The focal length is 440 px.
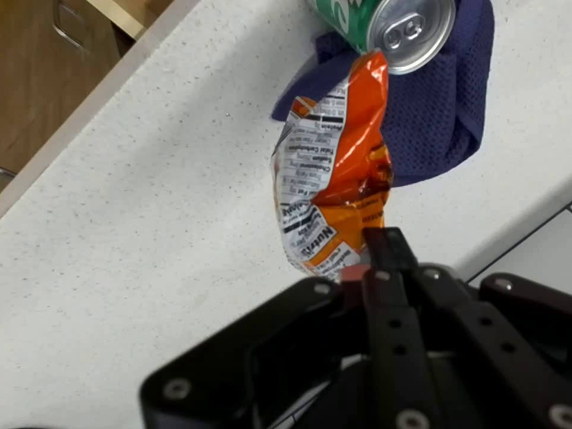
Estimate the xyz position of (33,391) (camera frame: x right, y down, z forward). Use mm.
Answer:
(-282, 198, 500)

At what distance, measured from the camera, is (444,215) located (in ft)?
1.839

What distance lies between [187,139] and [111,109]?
58 millimetres

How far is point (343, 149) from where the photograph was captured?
16.3cm

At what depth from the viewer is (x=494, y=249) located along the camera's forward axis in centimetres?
68.6

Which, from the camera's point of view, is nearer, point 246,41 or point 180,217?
point 246,41

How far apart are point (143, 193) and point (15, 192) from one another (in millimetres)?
91

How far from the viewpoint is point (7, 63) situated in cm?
69.8

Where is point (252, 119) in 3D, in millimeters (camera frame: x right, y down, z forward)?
(-27, -77, 353)

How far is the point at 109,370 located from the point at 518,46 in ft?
1.844

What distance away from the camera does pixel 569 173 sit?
613 millimetres

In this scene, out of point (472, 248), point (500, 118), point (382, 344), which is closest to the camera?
point (382, 344)

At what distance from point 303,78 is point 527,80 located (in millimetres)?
264

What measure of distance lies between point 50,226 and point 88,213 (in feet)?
0.099

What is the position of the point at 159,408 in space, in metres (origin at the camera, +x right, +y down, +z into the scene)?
(-0.023, 0.036, 0.082)

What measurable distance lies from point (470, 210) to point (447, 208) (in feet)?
0.162

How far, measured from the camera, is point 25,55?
2.131 ft

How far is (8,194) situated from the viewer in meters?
0.346

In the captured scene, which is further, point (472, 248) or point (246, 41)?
point (472, 248)

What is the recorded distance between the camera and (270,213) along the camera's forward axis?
1.423 ft

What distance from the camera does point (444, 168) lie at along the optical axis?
0.343 m

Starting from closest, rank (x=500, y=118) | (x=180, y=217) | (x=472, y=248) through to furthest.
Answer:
(x=180, y=217)
(x=500, y=118)
(x=472, y=248)

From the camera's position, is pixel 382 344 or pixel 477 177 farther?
pixel 477 177
